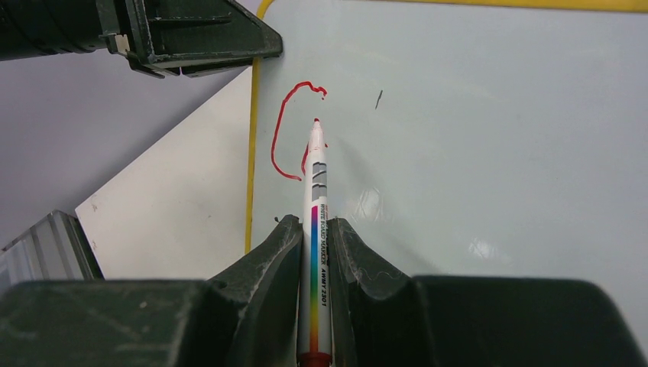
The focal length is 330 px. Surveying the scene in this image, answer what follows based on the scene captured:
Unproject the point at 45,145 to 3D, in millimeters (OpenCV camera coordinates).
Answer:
(-379, -51, 450)

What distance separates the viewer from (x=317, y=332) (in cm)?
9.7

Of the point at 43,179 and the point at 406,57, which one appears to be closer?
the point at 406,57

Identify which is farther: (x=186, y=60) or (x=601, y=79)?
(x=186, y=60)

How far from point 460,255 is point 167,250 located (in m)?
0.355

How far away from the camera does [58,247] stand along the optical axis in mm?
461

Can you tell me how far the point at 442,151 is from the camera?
0.572 feet

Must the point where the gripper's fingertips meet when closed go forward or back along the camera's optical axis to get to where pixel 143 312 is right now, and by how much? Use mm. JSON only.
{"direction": "back", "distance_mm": 119}

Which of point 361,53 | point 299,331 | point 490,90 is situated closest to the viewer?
point 299,331

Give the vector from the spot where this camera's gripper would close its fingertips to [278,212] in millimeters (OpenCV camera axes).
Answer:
(-31, 5, 111)

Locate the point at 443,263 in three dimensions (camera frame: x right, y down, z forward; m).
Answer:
(0.071, 0.046, 0.191)

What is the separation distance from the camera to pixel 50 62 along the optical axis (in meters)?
0.407

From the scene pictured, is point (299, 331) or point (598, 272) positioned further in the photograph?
point (598, 272)

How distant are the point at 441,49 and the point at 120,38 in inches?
6.95

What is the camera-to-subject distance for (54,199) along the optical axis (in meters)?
0.494

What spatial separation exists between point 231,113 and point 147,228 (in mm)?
206

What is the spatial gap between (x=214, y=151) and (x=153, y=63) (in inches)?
11.37

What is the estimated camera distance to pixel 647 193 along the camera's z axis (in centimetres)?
13.1

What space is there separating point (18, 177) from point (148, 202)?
17.7 centimetres

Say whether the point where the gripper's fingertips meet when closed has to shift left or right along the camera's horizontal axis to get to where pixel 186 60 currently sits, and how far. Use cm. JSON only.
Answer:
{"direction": "left", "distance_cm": 8.0}

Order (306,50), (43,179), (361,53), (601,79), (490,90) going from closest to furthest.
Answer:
(601,79) → (490,90) → (361,53) → (306,50) → (43,179)

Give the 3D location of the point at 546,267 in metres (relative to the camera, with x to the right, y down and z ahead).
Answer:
(0.110, 0.041, 0.160)

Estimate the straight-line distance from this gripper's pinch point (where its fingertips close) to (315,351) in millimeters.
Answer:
64

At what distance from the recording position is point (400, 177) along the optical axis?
19.2cm

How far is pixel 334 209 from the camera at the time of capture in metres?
0.226

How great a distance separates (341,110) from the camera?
20.4 centimetres

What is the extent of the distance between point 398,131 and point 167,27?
0.498ft
